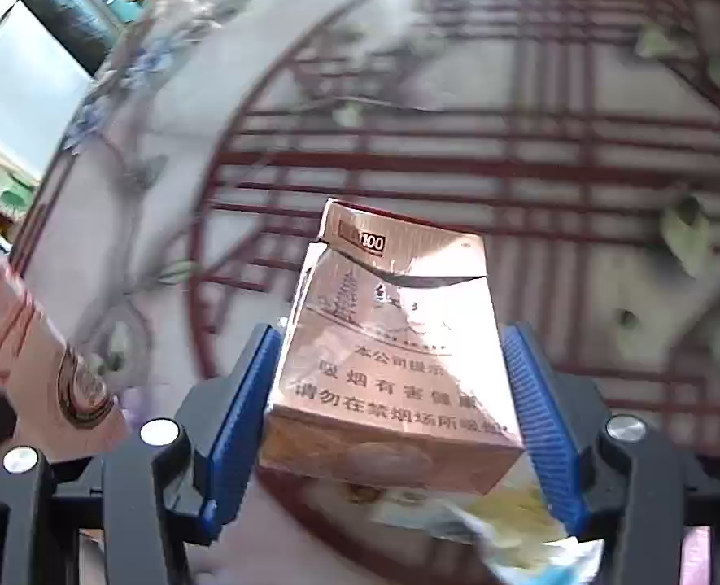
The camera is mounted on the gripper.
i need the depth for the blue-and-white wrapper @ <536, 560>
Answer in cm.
16.9 centimeters
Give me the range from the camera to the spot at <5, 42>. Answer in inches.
50.1 inches
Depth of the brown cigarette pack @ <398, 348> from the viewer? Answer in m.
0.118 meters
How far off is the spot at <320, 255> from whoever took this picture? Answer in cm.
14.2 centimeters
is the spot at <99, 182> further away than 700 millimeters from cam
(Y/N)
N
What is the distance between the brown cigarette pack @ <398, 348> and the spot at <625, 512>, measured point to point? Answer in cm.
6.7 centimeters
